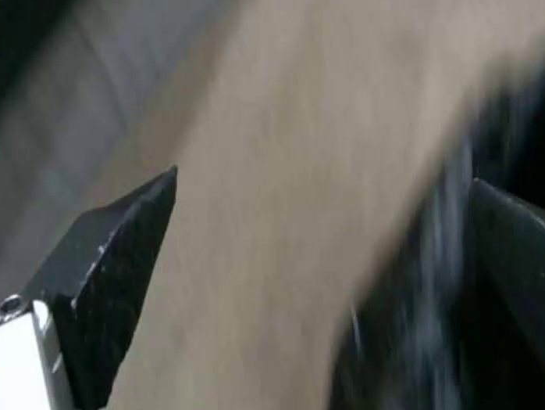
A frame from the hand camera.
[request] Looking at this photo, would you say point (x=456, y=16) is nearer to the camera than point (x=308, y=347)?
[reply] No
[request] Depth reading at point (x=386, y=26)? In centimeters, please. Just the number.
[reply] 60.4
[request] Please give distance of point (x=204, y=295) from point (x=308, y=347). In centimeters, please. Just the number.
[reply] 13.4
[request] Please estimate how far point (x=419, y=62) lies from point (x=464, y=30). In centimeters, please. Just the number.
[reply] 8.6
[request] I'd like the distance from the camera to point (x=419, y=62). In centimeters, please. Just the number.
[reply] 56.0
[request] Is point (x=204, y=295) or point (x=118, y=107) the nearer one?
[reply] point (x=204, y=295)
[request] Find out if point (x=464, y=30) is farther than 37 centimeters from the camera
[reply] Yes
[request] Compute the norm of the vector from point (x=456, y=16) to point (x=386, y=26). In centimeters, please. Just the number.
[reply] 11.0
